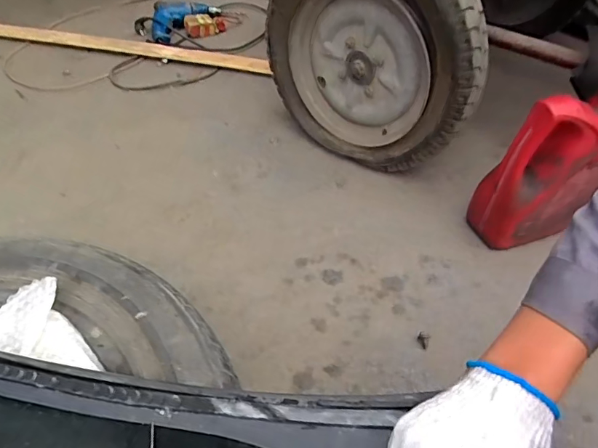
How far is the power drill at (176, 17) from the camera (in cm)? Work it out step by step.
Endpoints: (152, 15), (222, 15)
Real size ≈ 22.2 cm
Size in pixels = 222 - 152 = 70 px
Focal length ≈ 440 px
Distance from the camera = focal length · real size / size in pixels = 440 · 22.2 / 70 = 139.5 cm
